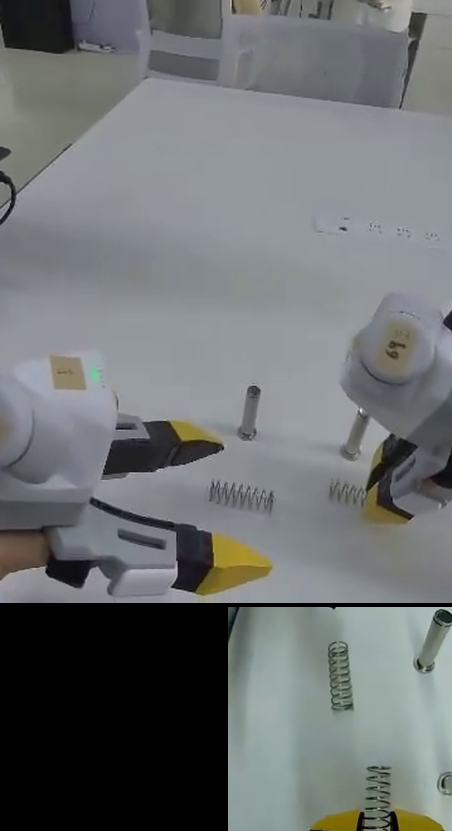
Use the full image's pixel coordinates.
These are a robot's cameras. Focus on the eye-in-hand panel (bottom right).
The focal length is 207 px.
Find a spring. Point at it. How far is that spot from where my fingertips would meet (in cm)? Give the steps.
Where the fingertips would meet: at (376, 817), depth ≈ 12.5 cm
Spring: at (378, 789), depth ≈ 13.5 cm
Ahead = object depth - fingertip depth = 13.5 - 12.5 = 1.0 cm
Right of the fingertips ≈ 0.2 cm
Down from the fingertips ≈ -1.7 cm
Distance = √(ahead² + right² + down²) = √(1.0² + 0.2² + (-1.7)²) = 2.0 cm
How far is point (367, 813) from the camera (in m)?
0.132
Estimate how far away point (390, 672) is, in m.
0.155
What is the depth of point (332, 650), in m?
0.160
